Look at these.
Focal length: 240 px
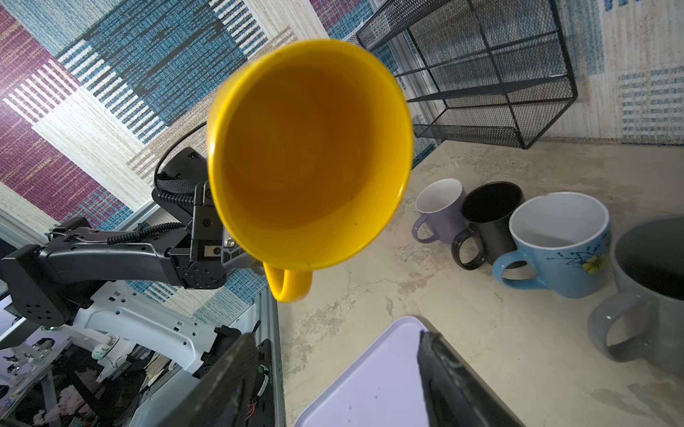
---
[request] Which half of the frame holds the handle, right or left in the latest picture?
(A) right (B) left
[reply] (A) right
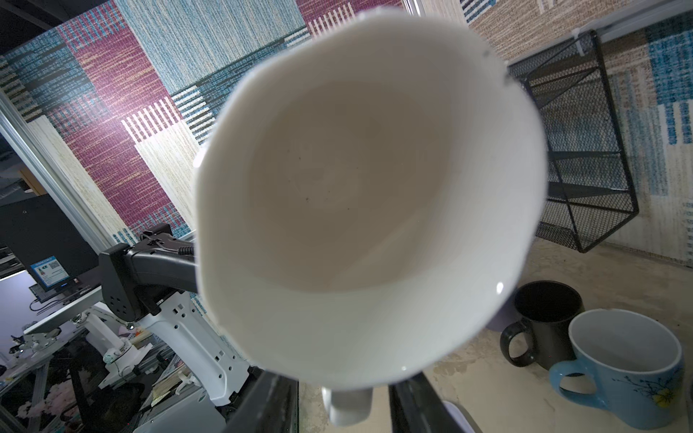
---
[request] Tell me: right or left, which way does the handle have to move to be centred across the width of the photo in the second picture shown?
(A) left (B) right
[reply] (A) left
